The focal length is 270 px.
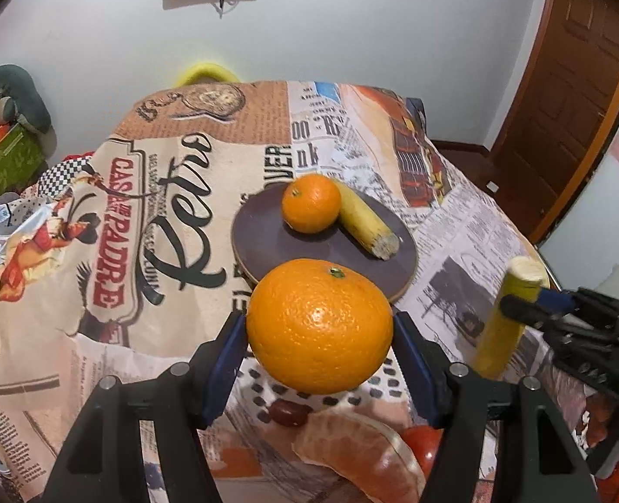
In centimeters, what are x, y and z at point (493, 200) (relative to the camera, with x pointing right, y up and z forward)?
(32.8, 9.0, 39.0)

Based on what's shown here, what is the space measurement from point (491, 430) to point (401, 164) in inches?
15.32

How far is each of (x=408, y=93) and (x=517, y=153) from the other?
1.037 meters

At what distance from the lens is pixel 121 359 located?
6.67 inches

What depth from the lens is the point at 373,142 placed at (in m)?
0.411

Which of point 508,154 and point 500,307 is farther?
point 508,154

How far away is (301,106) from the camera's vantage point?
476 millimetres

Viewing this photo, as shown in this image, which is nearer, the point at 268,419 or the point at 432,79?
the point at 268,419

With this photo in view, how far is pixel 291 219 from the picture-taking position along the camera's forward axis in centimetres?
26.5

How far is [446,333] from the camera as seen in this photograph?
23.0cm

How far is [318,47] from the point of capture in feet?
3.295

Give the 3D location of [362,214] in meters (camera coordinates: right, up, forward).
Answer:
(0.055, 0.038, 0.271)

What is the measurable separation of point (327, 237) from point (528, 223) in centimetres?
178.1

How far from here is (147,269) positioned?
230mm

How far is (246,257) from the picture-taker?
23.4 centimetres

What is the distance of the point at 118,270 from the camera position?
0.229 meters

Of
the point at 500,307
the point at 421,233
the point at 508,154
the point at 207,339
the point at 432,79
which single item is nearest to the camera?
the point at 500,307

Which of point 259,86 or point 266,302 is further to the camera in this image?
point 259,86

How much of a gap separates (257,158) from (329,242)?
190mm

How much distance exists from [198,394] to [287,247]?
21.3cm

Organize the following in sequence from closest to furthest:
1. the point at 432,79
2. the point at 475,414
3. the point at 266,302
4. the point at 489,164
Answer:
1. the point at 475,414
2. the point at 266,302
3. the point at 432,79
4. the point at 489,164

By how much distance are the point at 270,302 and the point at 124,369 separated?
0.173 metres

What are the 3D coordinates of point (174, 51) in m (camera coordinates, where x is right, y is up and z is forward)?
(-0.613, 0.879, 0.820)
